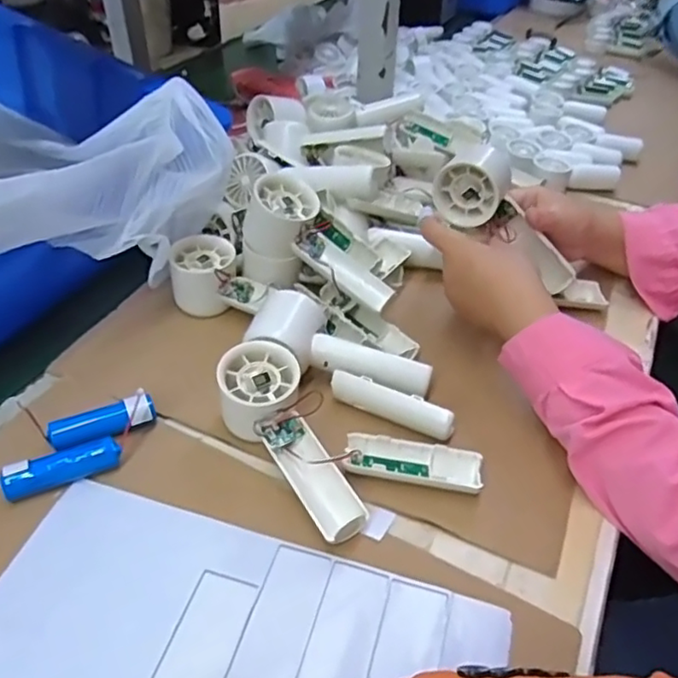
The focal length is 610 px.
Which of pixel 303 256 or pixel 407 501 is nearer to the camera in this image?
pixel 407 501

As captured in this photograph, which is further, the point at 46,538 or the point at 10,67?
the point at 10,67

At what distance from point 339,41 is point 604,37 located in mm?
548

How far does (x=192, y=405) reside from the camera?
0.477 meters

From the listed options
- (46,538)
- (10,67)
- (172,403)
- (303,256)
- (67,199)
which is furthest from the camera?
(10,67)

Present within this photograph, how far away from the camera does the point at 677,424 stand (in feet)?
1.277

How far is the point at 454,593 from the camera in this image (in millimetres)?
372

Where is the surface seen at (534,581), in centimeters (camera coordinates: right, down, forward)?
(12.3, 15.3, 38.5)

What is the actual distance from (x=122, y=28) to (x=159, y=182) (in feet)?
2.064

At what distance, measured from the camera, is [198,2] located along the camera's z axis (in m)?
1.118

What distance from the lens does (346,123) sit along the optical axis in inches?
27.35

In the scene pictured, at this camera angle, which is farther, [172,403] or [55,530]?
[172,403]

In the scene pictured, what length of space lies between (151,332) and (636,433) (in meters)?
0.386

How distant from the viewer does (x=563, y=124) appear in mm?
841

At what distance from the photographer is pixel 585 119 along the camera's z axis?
0.857m

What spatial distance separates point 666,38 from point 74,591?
4.151ft

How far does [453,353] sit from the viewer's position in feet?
1.737

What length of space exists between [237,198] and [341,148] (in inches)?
4.90

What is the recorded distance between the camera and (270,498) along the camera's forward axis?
41.4 cm

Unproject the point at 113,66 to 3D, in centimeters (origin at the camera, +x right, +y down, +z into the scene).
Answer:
(-26.1, -31.6, 71.0)

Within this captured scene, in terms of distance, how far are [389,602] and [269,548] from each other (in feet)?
0.266

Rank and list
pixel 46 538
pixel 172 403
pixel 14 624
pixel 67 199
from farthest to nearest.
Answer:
pixel 172 403, pixel 67 199, pixel 46 538, pixel 14 624

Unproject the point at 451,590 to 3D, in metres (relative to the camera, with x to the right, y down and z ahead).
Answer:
(0.069, 0.153, 0.374)
